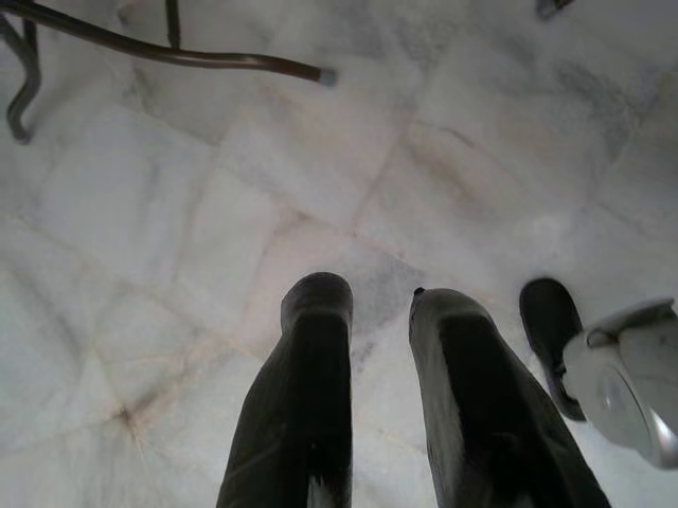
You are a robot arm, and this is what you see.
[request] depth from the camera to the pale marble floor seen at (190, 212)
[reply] It's about 72 centimetres away.
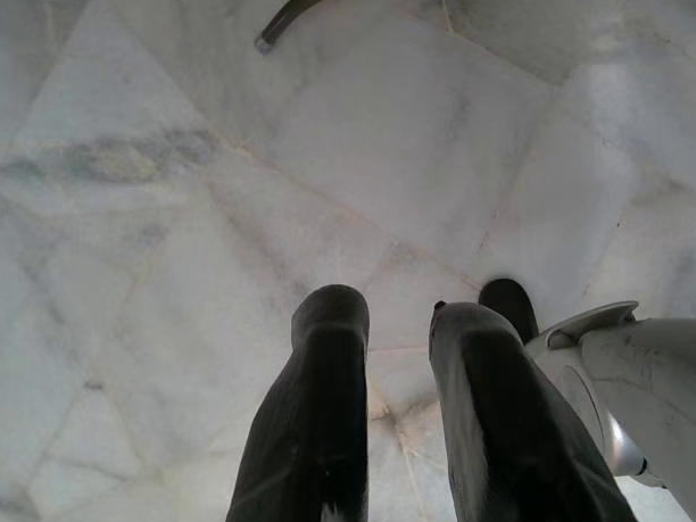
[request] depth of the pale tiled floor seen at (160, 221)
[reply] It's about 69 centimetres away.
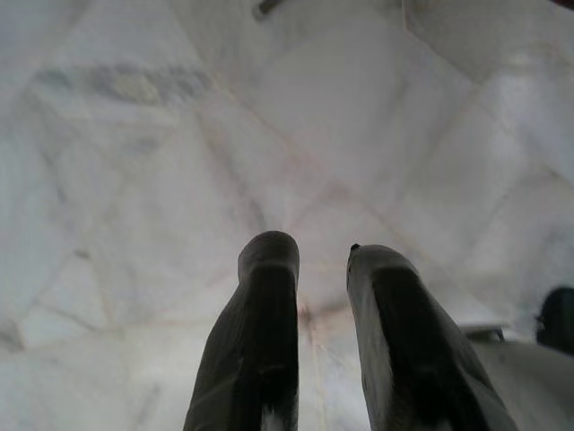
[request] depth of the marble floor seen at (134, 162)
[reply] It's about 69 centimetres away.
